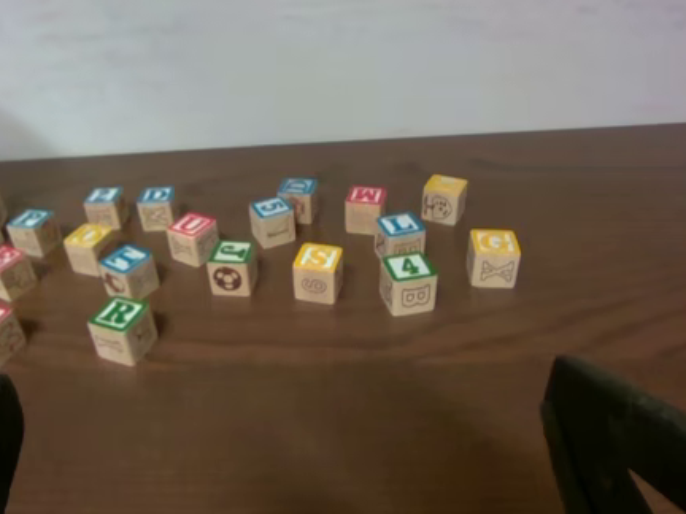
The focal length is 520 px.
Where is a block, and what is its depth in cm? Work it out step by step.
Location: (123, 329)
Opposite edges: (99, 356), (148, 306)
Apparent size = sqrt((148 - 99)^2 + (356 - 306)^2) = 70 px
Real size: about 4.7 cm
Distance from the camera = focal length * real size / apparent size = 520 * 4.7 / 70 = 34.9 cm
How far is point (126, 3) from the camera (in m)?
0.546
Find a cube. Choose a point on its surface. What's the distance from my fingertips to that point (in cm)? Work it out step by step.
Where the fingertips would meet: pixel (270, 415), depth: about 9.5 cm
Cube: pixel (408, 276), depth: about 33.8 cm
Forward = object depth - fingertip depth = 33.8 - 9.5 = 24.3 cm
Right of the fingertips: about 9.1 cm
Down from the fingertips: about -0.1 cm
Straight-line distance = sqrt(forward^2 + right^2 + down^2) = sqrt(24.3^2 + 9.1^2 + (-0.1)^2) = 25.9 cm
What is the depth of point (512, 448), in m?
0.260
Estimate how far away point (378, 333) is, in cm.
33.7
